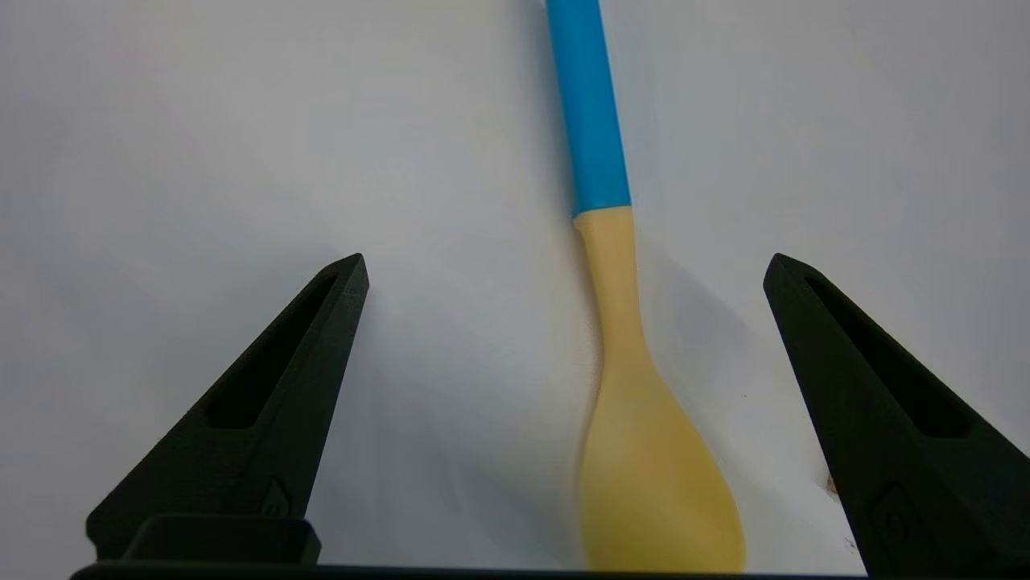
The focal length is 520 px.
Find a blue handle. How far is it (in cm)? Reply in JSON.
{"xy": [602, 163], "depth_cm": 14.6}
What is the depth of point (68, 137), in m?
0.144
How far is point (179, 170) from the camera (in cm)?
14.6
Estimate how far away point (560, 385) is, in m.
0.149
